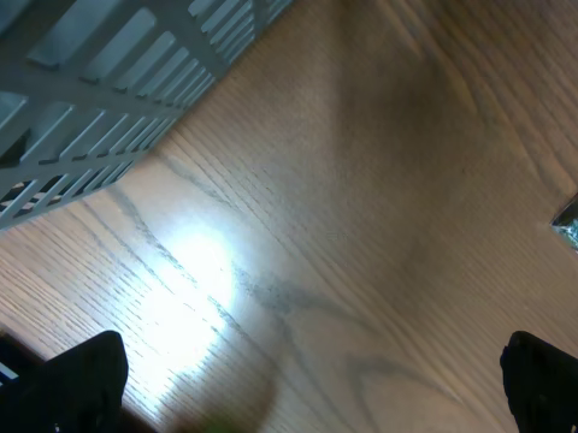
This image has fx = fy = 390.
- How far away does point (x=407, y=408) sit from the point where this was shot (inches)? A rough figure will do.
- 13 inches
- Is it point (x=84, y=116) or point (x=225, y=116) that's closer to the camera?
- point (x=84, y=116)
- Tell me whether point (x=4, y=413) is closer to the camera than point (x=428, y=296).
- yes
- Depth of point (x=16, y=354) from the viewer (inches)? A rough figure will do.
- 13 inches
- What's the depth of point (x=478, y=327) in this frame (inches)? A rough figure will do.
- 13 inches
